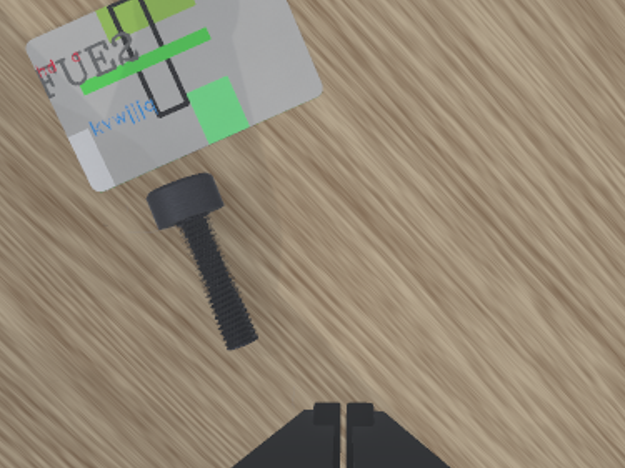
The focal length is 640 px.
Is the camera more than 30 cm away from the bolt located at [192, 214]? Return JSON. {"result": false}
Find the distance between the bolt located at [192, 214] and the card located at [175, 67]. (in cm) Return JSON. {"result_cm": 5.4}
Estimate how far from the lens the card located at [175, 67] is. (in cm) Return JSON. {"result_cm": 22.4}
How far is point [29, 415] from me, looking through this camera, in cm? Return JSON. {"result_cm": 22.7}
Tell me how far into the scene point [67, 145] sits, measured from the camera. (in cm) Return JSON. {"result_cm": 22.5}
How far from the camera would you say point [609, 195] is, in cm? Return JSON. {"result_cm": 22.6}
